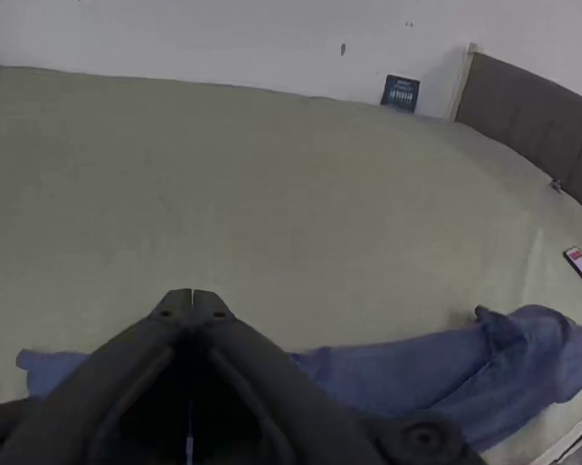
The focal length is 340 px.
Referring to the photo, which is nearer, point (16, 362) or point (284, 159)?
point (16, 362)

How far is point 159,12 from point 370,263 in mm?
985

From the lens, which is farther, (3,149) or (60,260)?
(3,149)

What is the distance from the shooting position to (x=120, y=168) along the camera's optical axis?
473 mm

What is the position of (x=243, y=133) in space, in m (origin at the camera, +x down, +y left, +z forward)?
(-0.214, 0.099, 0.708)

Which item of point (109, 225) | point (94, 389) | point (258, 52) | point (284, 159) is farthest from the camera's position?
point (258, 52)

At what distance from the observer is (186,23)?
0.908 metres

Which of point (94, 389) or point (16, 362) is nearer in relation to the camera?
point (94, 389)

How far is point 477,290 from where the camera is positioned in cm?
47.3

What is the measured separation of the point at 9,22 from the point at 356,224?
4.076 ft

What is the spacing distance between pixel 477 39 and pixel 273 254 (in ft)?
4.799

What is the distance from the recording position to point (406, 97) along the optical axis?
1.311 meters

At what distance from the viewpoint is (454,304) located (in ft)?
1.435

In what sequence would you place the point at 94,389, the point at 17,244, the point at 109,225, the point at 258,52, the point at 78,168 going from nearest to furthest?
the point at 94,389
the point at 17,244
the point at 109,225
the point at 78,168
the point at 258,52

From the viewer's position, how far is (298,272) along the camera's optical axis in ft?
1.343

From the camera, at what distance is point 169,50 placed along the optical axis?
948mm

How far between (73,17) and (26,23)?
0.187 metres

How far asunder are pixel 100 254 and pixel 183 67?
2.943ft

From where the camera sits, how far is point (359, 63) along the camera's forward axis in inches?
45.95

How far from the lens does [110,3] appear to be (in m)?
0.789

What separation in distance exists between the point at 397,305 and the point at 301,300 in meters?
0.124

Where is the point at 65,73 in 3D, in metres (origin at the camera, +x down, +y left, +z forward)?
(-0.490, 0.702, 0.812)

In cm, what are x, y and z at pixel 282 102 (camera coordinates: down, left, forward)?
(-39.0, 1.5, 97.8)
